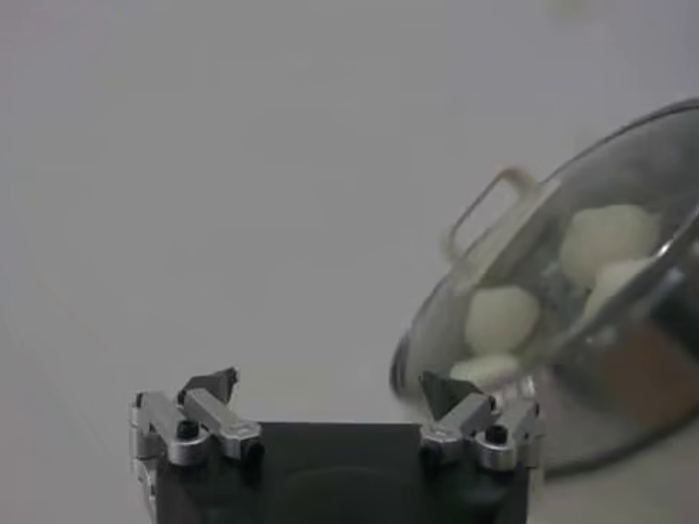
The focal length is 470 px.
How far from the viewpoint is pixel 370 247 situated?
69.6 centimetres

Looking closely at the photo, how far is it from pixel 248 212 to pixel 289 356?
0.216 meters

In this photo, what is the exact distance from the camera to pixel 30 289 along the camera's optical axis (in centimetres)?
62.3

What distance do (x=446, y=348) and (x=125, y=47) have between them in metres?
0.603

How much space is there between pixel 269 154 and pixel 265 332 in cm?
26.0

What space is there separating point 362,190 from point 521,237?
0.901 feet

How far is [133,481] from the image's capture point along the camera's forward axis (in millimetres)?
618

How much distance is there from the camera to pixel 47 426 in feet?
1.999

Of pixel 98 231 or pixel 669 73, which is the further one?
pixel 669 73

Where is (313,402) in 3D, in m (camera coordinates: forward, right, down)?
(0.664, -0.052, 0.199)

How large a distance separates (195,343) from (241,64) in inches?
16.07

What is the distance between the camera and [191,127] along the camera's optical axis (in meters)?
0.665

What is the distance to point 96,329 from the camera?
2.070 ft

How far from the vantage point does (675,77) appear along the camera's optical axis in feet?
2.516

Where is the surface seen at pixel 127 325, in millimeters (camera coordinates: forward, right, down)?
(638, -315, 90)

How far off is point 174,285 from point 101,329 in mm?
118

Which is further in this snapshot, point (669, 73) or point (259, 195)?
point (669, 73)

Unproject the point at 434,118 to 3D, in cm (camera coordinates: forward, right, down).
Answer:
(71.3, 12.6, -21.4)

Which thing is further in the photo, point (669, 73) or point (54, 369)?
point (669, 73)

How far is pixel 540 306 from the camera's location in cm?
46.3

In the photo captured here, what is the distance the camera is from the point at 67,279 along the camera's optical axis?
0.631 meters
